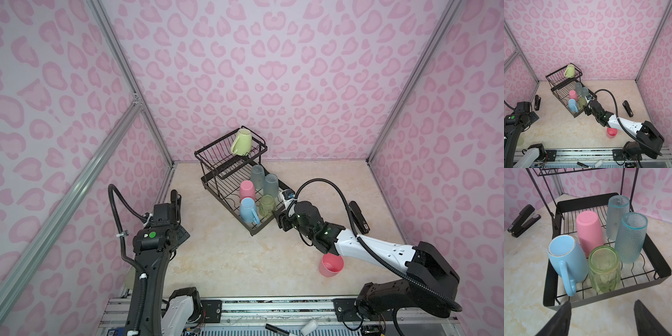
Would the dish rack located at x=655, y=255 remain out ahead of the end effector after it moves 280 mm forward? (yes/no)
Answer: no
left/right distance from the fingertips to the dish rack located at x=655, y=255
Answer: 152 mm to the right
